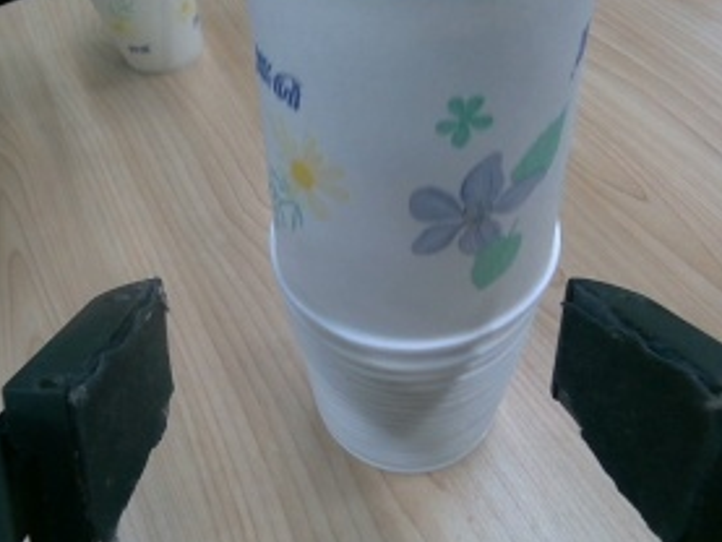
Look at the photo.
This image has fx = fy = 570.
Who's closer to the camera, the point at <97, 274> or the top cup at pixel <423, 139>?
The top cup at pixel <423, 139>.

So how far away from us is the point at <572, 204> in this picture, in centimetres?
27.9 centimetres.

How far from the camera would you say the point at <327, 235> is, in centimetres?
11.0 centimetres.

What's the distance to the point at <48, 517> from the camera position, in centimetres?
6.6 centimetres.

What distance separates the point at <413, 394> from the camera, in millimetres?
150 millimetres.

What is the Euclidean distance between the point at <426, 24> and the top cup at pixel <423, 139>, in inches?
0.7 inches.

